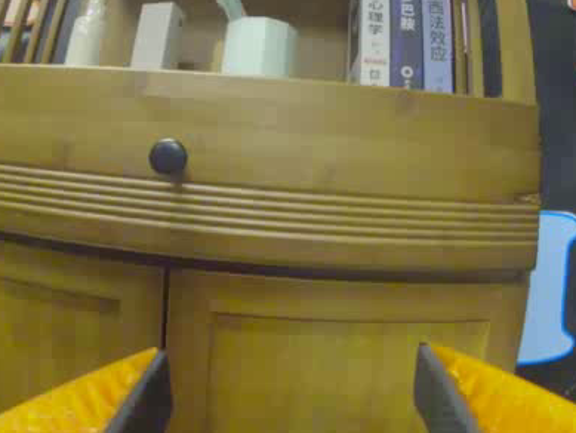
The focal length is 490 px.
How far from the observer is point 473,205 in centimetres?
33.7

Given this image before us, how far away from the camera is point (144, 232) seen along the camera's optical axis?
331mm

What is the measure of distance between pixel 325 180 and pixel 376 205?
0.043 meters

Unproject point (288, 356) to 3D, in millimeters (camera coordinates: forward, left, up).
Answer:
(366, 0, -128)

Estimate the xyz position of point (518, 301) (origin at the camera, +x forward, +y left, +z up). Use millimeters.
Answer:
(364, -193, -87)

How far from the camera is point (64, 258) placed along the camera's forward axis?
0.357 m

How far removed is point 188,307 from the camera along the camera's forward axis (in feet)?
1.184

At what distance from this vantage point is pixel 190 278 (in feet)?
1.179

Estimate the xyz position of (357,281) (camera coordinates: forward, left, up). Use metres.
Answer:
(0.363, -0.054, -0.057)

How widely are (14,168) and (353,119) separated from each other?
267 millimetres

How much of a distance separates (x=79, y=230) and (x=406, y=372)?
288 millimetres

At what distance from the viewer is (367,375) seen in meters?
0.369

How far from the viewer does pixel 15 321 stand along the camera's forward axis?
36.0 cm

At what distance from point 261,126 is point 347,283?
0.149m

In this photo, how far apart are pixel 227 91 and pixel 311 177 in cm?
9.4

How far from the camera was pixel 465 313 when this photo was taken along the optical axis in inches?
14.32

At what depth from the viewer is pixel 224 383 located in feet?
1.201

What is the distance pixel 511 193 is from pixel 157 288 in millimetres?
288
